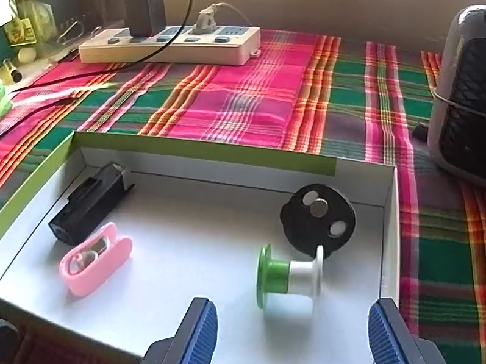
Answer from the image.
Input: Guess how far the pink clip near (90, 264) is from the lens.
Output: 18.5 cm
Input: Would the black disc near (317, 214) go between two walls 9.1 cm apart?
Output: Yes
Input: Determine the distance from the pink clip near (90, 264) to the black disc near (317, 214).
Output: 12.9 cm
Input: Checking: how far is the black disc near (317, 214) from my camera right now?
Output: 20.6 cm
